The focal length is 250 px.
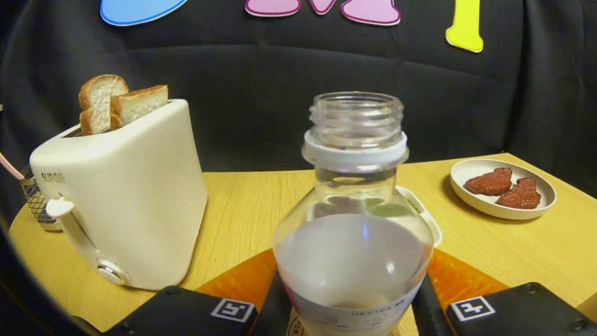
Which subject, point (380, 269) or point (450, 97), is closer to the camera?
point (380, 269)

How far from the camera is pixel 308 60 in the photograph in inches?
18.22

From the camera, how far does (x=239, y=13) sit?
1.303 ft

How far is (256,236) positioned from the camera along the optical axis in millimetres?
289

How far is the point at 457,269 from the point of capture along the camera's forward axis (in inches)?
3.68

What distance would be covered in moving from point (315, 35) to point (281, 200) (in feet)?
1.209

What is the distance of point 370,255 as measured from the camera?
80 millimetres

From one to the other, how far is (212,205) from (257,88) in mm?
271

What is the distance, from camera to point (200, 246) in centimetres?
26.8

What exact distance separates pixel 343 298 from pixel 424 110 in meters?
0.613

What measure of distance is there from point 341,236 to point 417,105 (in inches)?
22.94

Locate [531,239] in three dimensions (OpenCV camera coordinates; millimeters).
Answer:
(292, 124, 213)

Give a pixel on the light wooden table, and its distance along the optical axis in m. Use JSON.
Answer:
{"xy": [549, 247], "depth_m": 0.186}

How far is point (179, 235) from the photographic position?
21.8cm

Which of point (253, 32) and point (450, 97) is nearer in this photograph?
point (253, 32)

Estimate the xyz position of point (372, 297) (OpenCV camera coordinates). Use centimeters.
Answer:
(2.3, 5.4, 7.8)

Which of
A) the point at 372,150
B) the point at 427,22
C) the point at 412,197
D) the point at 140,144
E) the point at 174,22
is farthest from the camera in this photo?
the point at 427,22

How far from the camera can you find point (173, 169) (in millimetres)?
233
